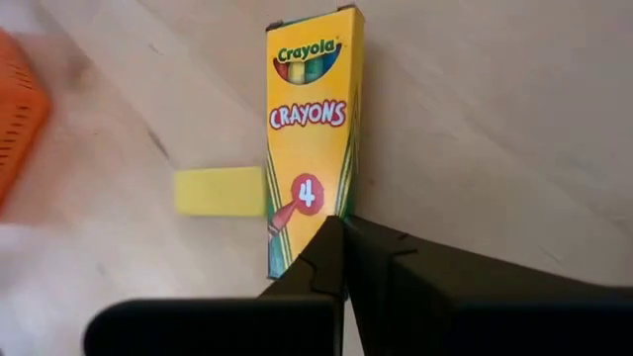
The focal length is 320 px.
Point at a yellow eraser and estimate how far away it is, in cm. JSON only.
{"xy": [216, 192], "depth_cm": 14.7}
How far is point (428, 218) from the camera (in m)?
0.12
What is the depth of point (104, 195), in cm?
19.8
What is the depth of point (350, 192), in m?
0.11
